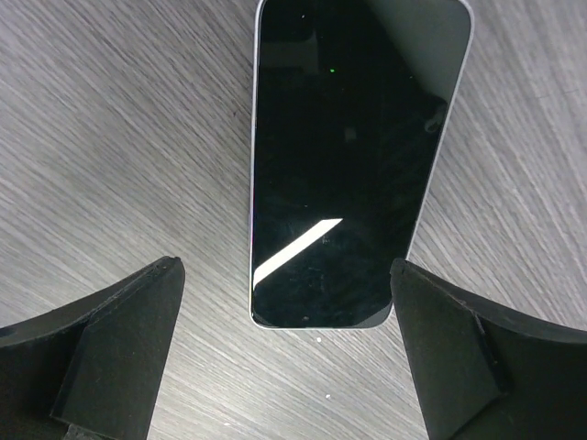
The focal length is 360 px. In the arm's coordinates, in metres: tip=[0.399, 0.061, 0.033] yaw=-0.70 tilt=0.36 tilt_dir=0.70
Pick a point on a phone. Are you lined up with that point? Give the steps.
Phone: at (358, 77)
Spot straight below the gripper: (284, 249)
Gap right in the image ~ 0.027 m
Gap up in the image ~ 0.072 m
Image right, in the arm's axes = (cos(yaw), sin(yaw)) = (cos(-0.70), sin(-0.70)) = (0.765, -0.644)
Image up, in the arm's axes = (-sin(yaw), cos(yaw)) = (0.644, 0.765)
Move = gap right * image right + gap up * image up = 0.027 * (0.765, -0.644) + 0.072 * (0.644, 0.765) = (0.067, 0.038) m
New position = tip + move = (0.399, 0.061) + (0.067, 0.038) = (0.466, 0.099) m
Length of the move = sqrt(0.067**2 + 0.038**2) = 0.077 m
Lined up (within 0.02 m)? 0.077 >= 0.02, so no
